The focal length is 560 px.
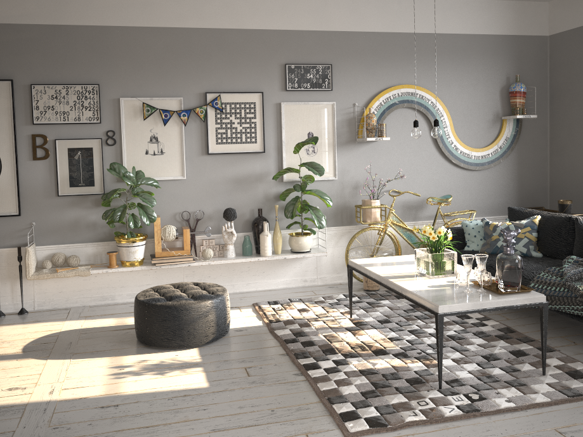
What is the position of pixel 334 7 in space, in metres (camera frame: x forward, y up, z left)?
(5.65, 2.16, -0.44)

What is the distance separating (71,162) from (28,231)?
2.46 ft

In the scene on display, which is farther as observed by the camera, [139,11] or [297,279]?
[297,279]

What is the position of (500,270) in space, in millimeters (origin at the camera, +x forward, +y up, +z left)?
(3494, -316, -1279)

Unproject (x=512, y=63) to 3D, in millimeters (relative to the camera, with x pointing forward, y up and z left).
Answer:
(6245, 1744, -2477)

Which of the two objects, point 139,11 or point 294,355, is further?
point 139,11

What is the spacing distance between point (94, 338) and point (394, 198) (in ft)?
10.4

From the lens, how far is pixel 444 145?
240 inches

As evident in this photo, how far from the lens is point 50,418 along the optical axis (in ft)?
10.2

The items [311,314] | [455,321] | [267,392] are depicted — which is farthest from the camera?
[311,314]

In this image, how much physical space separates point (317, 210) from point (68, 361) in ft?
8.68

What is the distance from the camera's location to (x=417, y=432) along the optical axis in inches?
113

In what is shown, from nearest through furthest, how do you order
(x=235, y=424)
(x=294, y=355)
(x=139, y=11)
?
(x=235, y=424) → (x=294, y=355) → (x=139, y=11)

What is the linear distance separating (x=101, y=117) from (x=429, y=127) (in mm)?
3400

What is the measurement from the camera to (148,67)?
17.2 feet

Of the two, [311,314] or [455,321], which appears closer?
[455,321]

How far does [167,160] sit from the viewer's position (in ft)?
17.6

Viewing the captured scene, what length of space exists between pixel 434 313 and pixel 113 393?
6.38ft

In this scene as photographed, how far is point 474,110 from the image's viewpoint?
20.3 ft

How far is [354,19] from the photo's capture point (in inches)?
225

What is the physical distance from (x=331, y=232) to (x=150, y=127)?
6.98 ft

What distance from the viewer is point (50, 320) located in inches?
193

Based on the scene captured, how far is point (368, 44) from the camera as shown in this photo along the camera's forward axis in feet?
19.0
